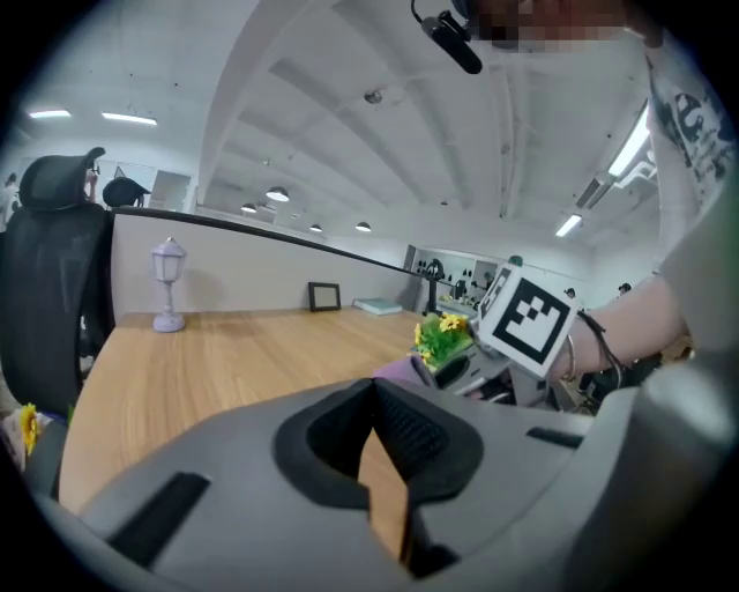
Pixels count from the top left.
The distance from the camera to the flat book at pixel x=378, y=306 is 86 centimeters.
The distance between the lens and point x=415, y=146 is 292 centimeters.
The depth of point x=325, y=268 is 70 centimeters.
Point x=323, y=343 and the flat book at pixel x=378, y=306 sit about 47 centimeters from each other.
